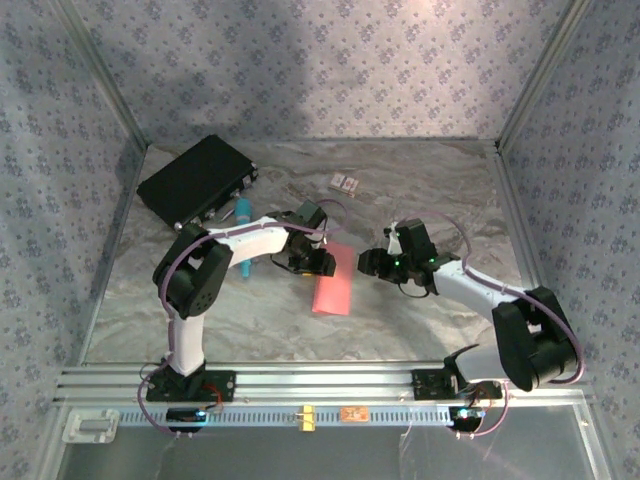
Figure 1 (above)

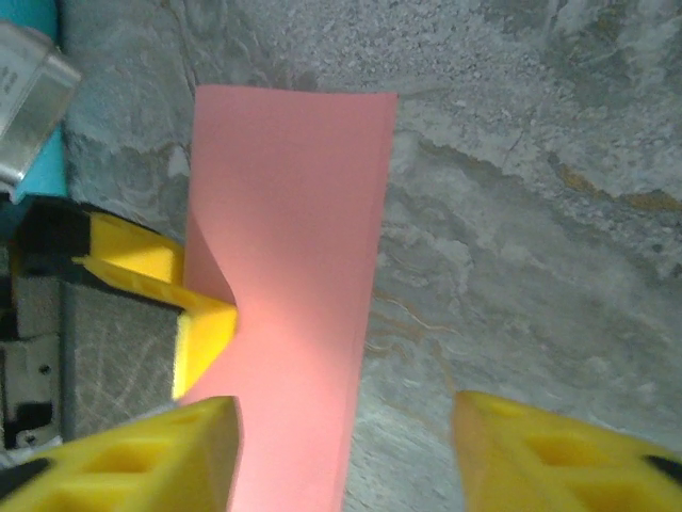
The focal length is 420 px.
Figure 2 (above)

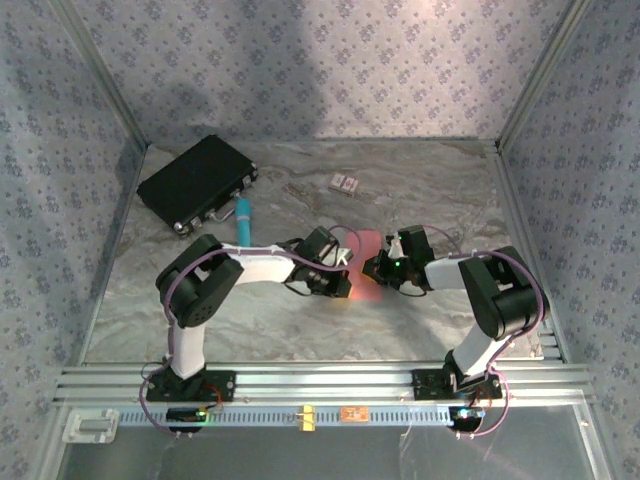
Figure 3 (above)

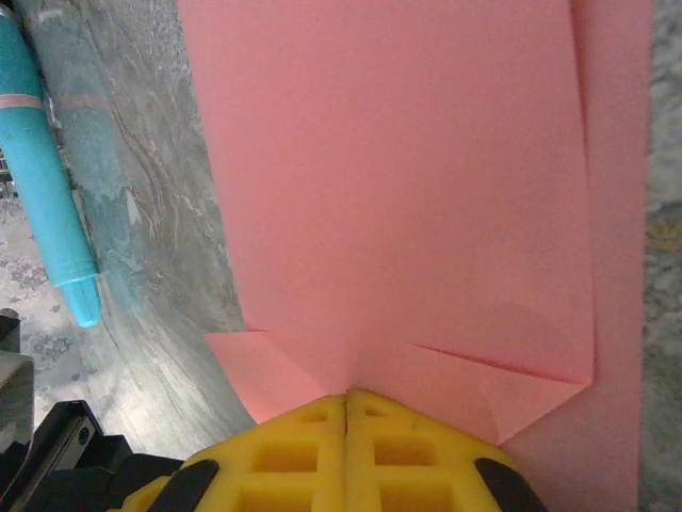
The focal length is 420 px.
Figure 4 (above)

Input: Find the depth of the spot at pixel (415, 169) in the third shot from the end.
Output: It's roughly 143 millimeters from the lens.
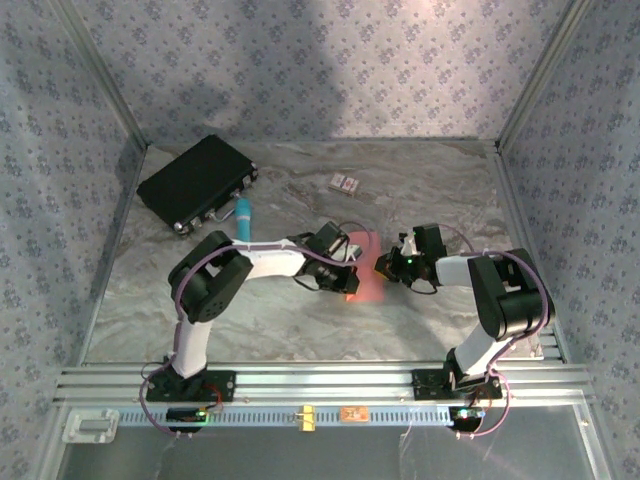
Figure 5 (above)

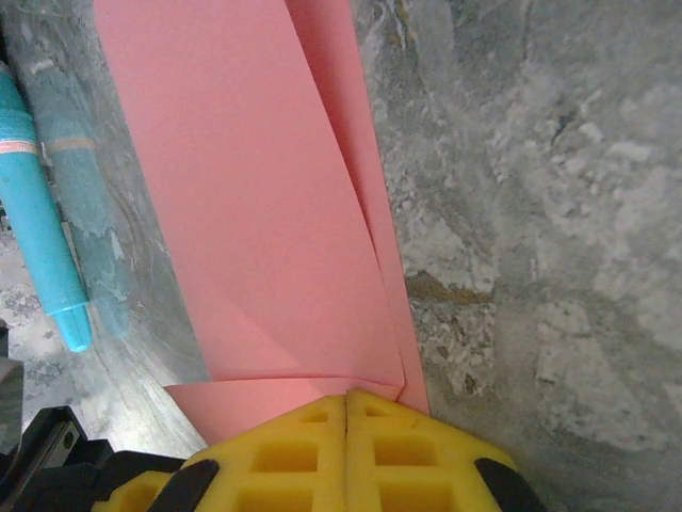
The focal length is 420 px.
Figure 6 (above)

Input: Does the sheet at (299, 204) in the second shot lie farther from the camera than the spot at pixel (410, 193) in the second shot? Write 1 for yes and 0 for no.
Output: 1
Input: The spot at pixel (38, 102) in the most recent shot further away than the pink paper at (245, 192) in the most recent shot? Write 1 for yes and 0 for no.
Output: 1
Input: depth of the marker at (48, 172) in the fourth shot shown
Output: That's 306 millimeters.
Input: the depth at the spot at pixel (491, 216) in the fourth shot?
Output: About 63 millimeters from the camera.
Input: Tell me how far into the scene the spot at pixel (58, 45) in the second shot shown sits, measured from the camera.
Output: The depth is 319 millimeters.
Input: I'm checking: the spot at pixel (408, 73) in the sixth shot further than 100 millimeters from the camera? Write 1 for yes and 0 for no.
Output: 0
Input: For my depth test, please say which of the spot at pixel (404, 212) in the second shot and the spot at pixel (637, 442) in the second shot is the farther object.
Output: The spot at pixel (404, 212) in the second shot lies farther out.
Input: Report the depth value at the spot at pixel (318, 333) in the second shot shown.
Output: 168 millimeters from the camera.
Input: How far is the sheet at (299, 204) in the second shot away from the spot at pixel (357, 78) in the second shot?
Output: That's roughly 53 millimeters.
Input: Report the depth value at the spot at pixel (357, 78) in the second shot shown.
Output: The spot at pixel (357, 78) in the second shot shown sits about 155 millimeters away.
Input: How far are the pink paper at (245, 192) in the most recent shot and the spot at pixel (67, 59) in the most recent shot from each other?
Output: About 180 millimeters.
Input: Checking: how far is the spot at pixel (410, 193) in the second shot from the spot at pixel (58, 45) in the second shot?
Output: roughly 332 millimeters
